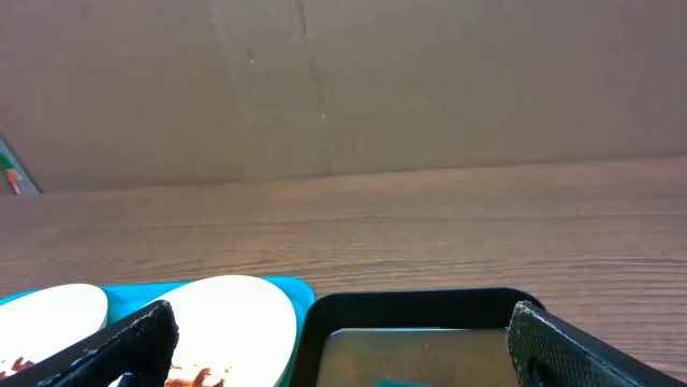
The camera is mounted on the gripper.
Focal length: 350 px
Question: How far is it, along the gripper's heading, from the fingertips to the white plate at (234,315)?
(1) 2.6 centimeters (2) 10.0 centimeters (3) 19.4 centimeters (4) 5.1 centimeters
Answer: 3

Question: Which way is the white plate at (234,315) from the fingertips, left or right, and how far?
(1) 10.8 centimeters to the left (2) 10.8 centimeters to the right
Answer: 1

